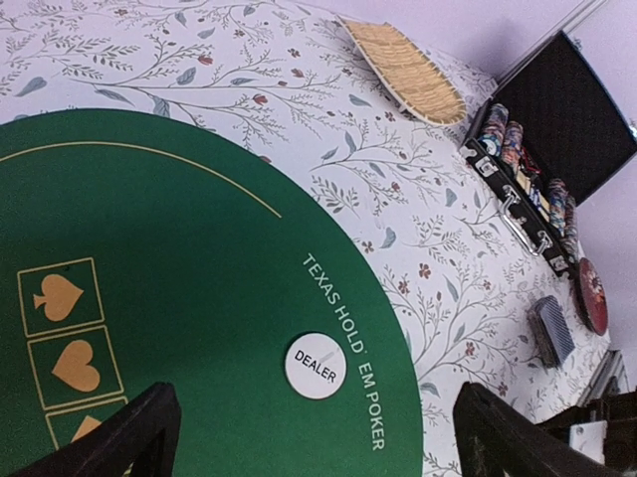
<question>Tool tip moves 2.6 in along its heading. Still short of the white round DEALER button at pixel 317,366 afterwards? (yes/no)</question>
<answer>Yes</answer>
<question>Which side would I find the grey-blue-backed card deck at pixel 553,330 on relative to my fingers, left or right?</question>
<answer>Right</answer>
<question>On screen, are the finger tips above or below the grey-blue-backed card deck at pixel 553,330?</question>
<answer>Below</answer>
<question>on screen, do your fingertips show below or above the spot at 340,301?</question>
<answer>Below</answer>
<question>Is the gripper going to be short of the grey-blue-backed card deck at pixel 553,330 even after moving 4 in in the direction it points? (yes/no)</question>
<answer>Yes</answer>
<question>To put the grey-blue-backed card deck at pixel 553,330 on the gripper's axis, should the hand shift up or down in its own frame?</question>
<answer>Down</answer>
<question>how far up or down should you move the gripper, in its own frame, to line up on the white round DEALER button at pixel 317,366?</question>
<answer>Down 3.7 in</answer>
